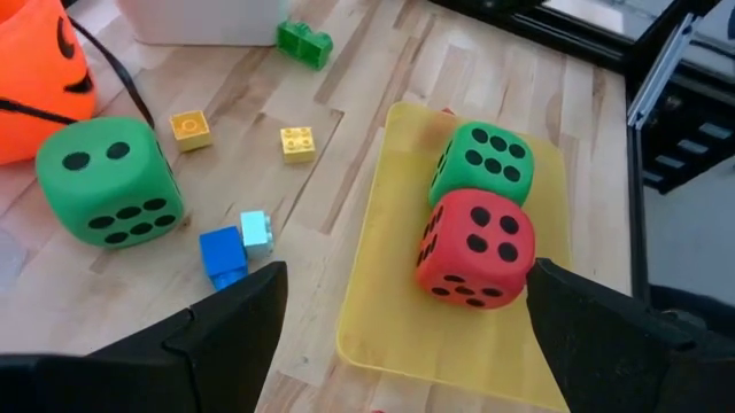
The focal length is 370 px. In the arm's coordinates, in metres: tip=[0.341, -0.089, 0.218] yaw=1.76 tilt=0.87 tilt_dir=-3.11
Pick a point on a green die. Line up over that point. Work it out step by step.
Green die: at (106, 177)
Going straight down, the gripper lands at: (332, 364)
Gap right in the picture ≈ -0.179 m
Gap up in the picture ≈ 0.114 m
Picture right, in the arm's axes = (cos(yaw), sin(yaw)) = (cos(1.76), sin(1.76)) = (-0.188, 0.982)
Picture up, in the arm's axes = (-sin(yaw), cos(yaw)) = (-0.982, -0.188)
Move = gap right · picture right + gap up · picture up = -0.179 · (-0.188, 0.982) + 0.114 · (-0.982, -0.188) = (-0.078, -0.197) m
New position = tip + move = (0.341, -0.089) + (-0.078, -0.197) = (0.263, -0.286) m
Distance to move = √((-0.078)² + (-0.197)²) = 0.212 m
Already lined up (within 0.02 m)? 0.212 ≥ 0.02, so no
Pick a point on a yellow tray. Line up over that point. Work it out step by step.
Yellow tray: at (411, 336)
Going straight down, the gripper lands at: (332, 364)
Gap right in the picture ≈ 0.070 m
Gap up in the picture ≈ 0.024 m
Picture right, in the arm's axes = (cos(yaw), sin(yaw)) = (cos(1.76), sin(1.76)) = (-0.188, 0.982)
Picture up, in the arm's axes = (-sin(yaw), cos(yaw)) = (-0.982, -0.188)
Move = gap right · picture right + gap up · picture up = 0.070 · (-0.188, 0.982) + 0.024 · (-0.982, -0.188) = (-0.037, 0.064) m
New position = tip + move = (0.341, -0.089) + (-0.037, 0.064) = (0.304, -0.025) m
Distance to move = √((-0.037)² + 0.064²) = 0.074 m
Already lined up (within 0.02 m)? 0.074 ≥ 0.02, so no
